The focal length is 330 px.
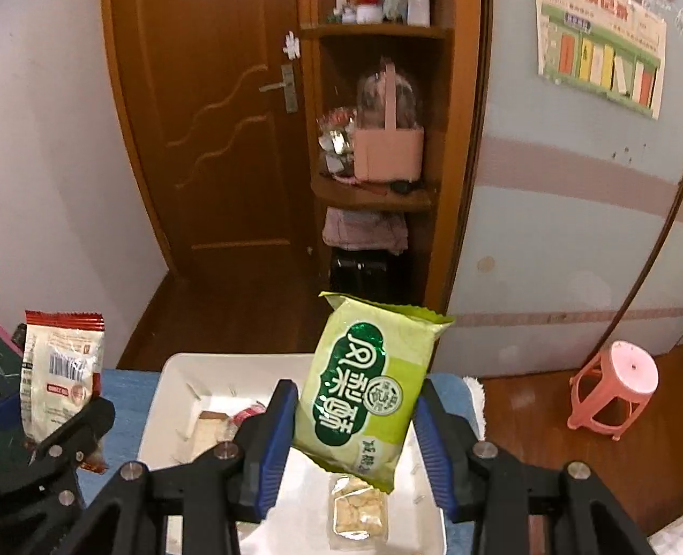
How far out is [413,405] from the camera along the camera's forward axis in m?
0.104

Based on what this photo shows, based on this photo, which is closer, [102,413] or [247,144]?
[102,413]

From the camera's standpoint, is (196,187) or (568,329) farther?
(196,187)

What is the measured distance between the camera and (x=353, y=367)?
0.109 metres

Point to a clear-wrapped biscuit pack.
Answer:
(356, 509)

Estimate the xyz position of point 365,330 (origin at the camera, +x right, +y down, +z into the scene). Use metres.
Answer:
(0.008, 0.018, 0.111)

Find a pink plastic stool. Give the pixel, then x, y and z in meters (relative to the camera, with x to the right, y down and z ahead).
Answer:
(616, 389), at (0.921, 0.355, 0.761)

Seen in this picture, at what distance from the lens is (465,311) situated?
3.025 ft

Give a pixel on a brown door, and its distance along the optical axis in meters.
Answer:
[214,121], 1.182 meters

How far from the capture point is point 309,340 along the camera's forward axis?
134.1 centimetres

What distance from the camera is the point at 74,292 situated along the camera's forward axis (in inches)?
37.25

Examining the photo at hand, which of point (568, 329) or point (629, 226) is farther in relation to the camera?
point (568, 329)

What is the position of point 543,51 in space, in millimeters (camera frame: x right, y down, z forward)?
(392, -464, 444)

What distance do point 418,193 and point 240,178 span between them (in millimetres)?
876

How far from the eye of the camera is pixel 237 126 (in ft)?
3.945

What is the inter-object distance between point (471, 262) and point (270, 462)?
32.11 inches

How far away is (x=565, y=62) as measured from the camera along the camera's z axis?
44.7 cm

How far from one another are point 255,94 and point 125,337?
3.897ft

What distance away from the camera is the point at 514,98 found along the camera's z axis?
0.526 meters

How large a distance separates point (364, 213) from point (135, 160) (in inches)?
43.77
